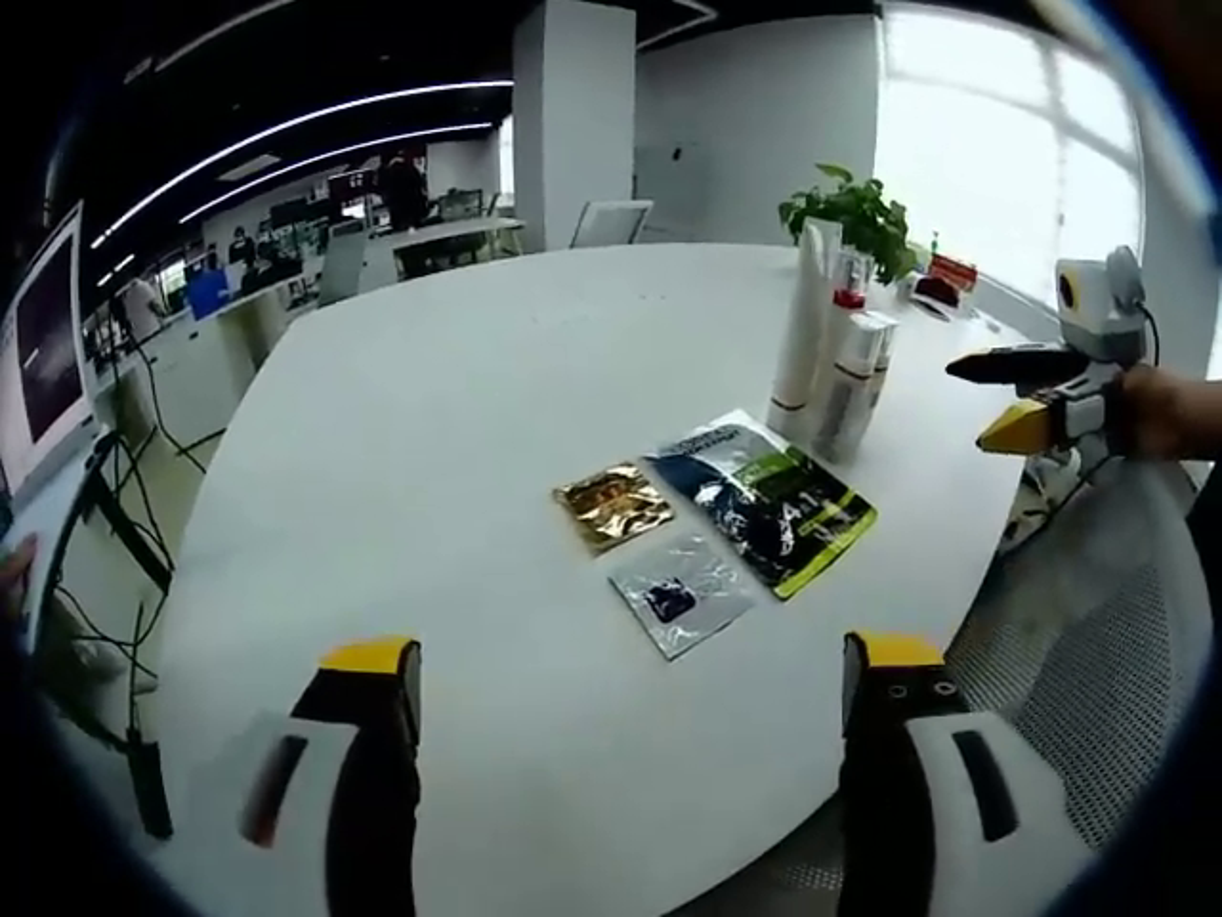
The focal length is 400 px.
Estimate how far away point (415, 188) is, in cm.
301.3
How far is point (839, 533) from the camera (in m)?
0.245
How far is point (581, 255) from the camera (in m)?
1.002
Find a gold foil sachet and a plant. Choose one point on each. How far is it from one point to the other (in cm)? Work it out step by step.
Gold foil sachet: at (613, 505), depth ≈ 27.3 cm
Plant: at (875, 228), depth ≈ 71.8 cm
Gap in the image plane ≈ 85.7 cm
Depth gap = 71.8 - 27.3 = 44.5 cm
Distance = √(gap in the image plane² + depth gap²) = √(85.7² + 44.5²) = 96.6 cm
